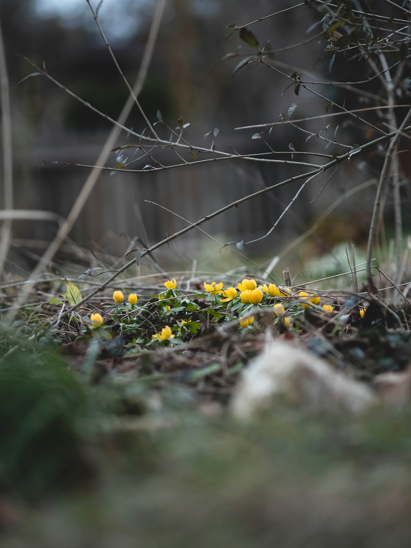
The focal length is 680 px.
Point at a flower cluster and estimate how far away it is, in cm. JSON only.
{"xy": [209, 313], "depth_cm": 108.7}
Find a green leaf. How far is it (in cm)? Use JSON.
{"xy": [204, 372], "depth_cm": 84.1}
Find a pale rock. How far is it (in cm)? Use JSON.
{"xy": [297, 382], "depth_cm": 74.3}
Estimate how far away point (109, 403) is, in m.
0.754
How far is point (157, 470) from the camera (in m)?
0.671
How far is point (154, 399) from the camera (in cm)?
77.5
